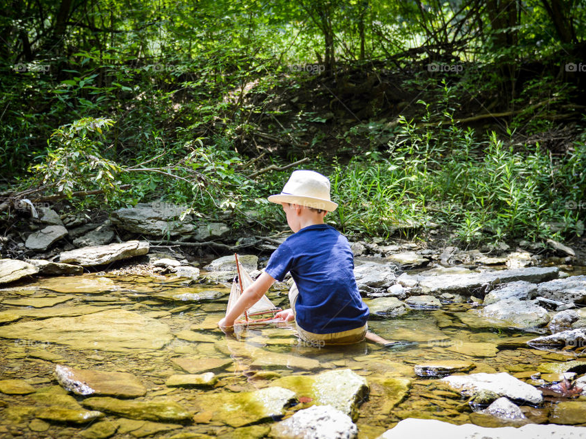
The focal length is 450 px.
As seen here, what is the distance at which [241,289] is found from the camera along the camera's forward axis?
121 inches

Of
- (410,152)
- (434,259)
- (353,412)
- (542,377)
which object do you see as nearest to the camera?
(353,412)

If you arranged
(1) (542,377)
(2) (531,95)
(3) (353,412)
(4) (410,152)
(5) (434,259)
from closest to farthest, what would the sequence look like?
(3) (353,412), (1) (542,377), (5) (434,259), (4) (410,152), (2) (531,95)

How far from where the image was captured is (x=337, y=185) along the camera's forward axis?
638 cm

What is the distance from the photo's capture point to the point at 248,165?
24.1ft

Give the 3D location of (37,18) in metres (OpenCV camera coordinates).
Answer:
(-4.84, -3.80, 8.54)

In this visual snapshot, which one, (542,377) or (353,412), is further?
(542,377)

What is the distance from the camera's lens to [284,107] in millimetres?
10313

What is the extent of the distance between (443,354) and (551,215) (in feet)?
13.8

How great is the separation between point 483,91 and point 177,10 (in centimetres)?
622

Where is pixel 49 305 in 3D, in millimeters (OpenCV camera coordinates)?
(-1951, 686, 3606)

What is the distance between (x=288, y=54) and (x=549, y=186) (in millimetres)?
6008

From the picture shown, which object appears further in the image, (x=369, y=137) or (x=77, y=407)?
(x=369, y=137)

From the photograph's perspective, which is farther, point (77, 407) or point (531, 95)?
point (531, 95)

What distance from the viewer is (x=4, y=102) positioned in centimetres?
660

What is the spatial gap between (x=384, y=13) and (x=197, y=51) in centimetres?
457

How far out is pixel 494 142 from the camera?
6.48 meters

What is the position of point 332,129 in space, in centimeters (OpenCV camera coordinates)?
(89, -205, 1020)

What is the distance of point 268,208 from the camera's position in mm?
6196

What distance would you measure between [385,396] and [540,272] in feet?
9.49

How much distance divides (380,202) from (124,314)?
3.73 meters

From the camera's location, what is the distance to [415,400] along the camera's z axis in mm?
2008

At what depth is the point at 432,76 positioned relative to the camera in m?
10.0
